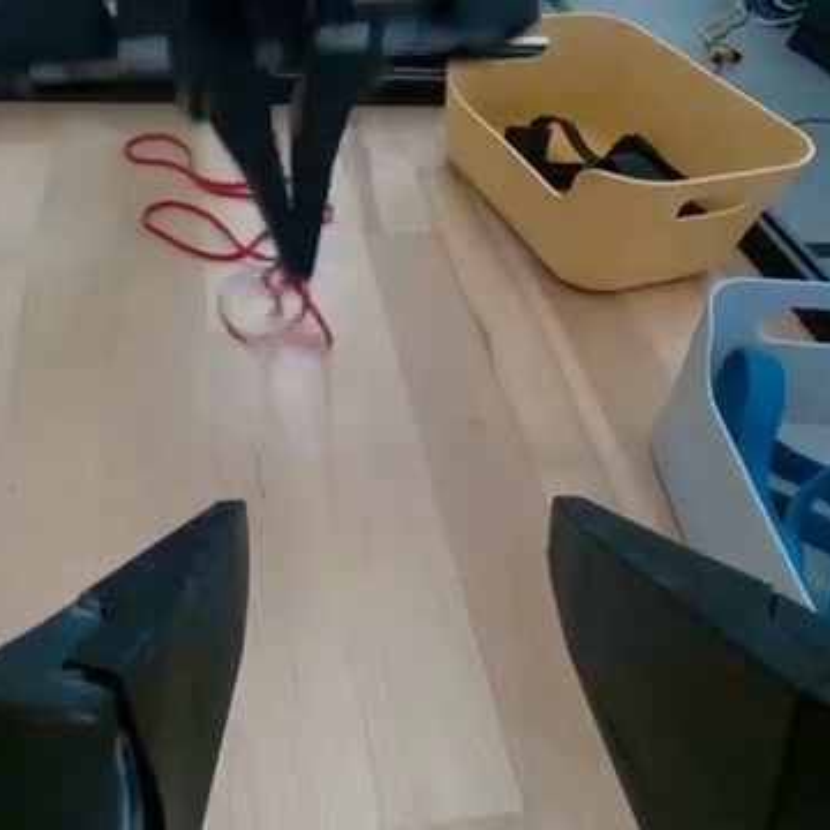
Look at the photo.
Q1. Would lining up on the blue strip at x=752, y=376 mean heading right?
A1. yes

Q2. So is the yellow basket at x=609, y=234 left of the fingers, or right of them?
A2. Right.

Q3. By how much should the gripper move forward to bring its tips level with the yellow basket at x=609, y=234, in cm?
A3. 30.2 centimeters or so.

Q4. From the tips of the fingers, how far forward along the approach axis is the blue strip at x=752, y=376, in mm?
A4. Approximately 202 millimeters.

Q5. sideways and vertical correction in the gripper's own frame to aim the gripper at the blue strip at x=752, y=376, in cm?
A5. You'd move 17.0 centimeters right and 4.0 centimeters down.

